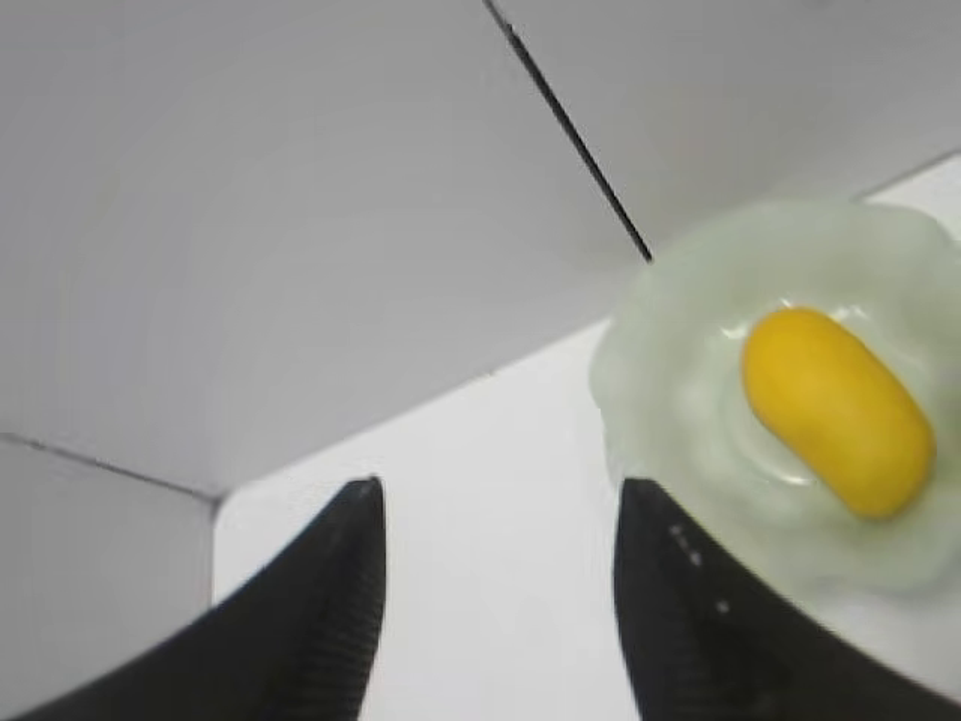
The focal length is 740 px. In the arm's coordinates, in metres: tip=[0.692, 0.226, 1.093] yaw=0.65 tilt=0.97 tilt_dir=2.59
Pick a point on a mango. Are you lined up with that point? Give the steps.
Mango: pixel (819, 389)
Where the gripper would land if lowered straight down: (784, 688)
Offset right in the image ≈ 0.047 m
Offset up in the image ≈ 0.128 m
Image right, in the arm's axes = (cos(yaw), sin(yaw)) = (cos(0.65), sin(0.65)) = (0.796, 0.605)
Image up, in the arm's axes = (-sin(yaw), cos(yaw)) = (-0.605, 0.796)
Move = offset right × image right + offset up × image up = 0.047 × (0.796, 0.605) + 0.128 × (-0.605, 0.796) = (-0.040, 0.130) m
Target = tip + move = (0.692, 0.226) + (-0.040, 0.130) = (0.652, 0.356) m
Length of the move = √((-0.040)² + 0.130²) = 0.136 m
Lined up (within 0.02 m)? 0.136 ≥ 0.02, so no
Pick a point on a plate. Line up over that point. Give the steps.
Plate: pixel (876, 266)
Where the gripper would land if lowered straight down: (784, 688)
Offset right in the image ≈ 0.087 m
Offset up in the image ≈ 0.200 m
Image right, in the arm's axes = (cos(yaw), sin(yaw)) = (cos(0.65), sin(0.65)) = (0.796, 0.605)
Image up, in the arm's axes = (-sin(yaw), cos(yaw)) = (-0.605, 0.796)
Move = offset right × image right + offset up × image up = 0.087 × (0.796, 0.605) + 0.200 × (-0.605, 0.796) = (-0.052, 0.212) m
Target = tip + move = (0.692, 0.226) + (-0.052, 0.212) = (0.640, 0.438) m
Length of the move = √((-0.052)² + 0.212²) = 0.218 m
Lined up before moving (within 0.02 m)? 0.218 ≥ 0.02, so no
